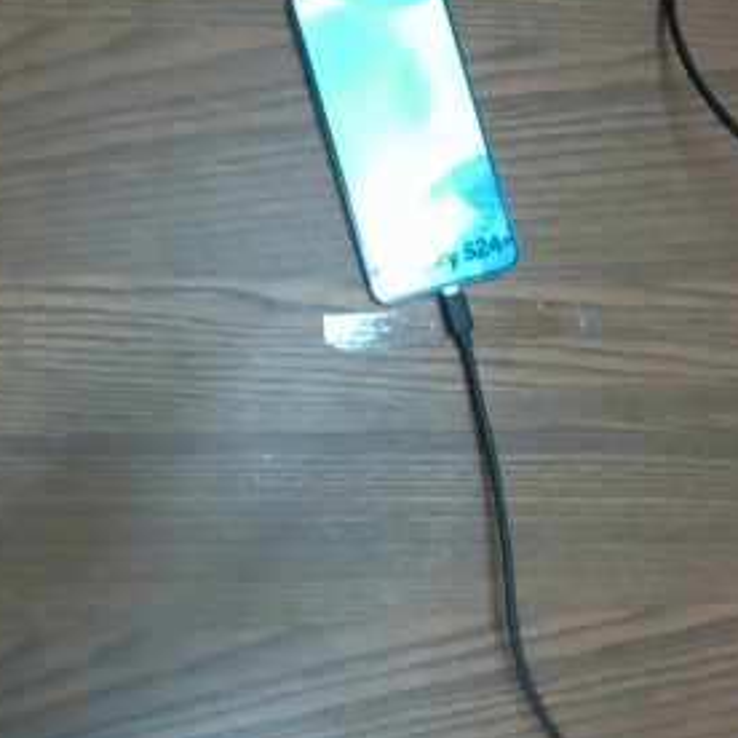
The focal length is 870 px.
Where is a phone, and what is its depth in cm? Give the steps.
Pixel: (370, 14)
Edge pixels: (332, 149), (473, 108)
Apparent size = sqrt((473 - 332)^2 + (149 - 108)^2) = 147 px
True size ≈ 7.2 cm
Distance from the camera = focal length * true size / apparent size = 870 * 7.2 / 147 = 42.6 cm
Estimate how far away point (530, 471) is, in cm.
42.6
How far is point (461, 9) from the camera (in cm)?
42.8
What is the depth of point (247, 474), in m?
0.407
